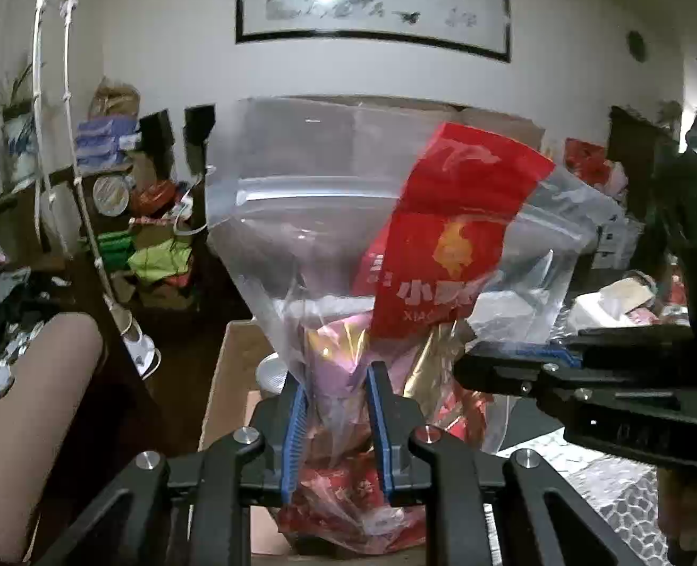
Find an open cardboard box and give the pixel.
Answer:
(229, 385)

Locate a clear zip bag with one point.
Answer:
(298, 210)

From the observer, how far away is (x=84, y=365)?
61.0 centimetres

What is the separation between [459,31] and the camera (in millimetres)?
1438

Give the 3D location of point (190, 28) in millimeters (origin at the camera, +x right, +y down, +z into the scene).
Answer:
(-883, -1467, 1283)

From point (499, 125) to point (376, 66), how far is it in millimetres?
764

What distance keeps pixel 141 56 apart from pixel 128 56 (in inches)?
3.95

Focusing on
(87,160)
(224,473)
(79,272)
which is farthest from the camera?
(87,160)

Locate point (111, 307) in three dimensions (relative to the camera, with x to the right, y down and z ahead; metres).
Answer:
(-0.936, 0.091, 1.047)

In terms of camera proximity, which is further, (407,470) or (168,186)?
(168,186)

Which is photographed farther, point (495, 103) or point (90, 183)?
point (495, 103)

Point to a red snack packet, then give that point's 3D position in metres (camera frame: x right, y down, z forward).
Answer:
(452, 242), at (0.037, -0.015, 0.112)

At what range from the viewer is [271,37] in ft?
4.586

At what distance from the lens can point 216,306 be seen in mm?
1390

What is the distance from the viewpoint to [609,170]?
5.059 feet

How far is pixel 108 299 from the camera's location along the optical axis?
3.477 ft

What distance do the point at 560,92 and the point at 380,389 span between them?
2.491m

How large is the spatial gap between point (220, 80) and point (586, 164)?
229.2cm

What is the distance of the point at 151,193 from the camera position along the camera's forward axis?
4.542 feet

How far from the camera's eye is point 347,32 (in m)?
1.428
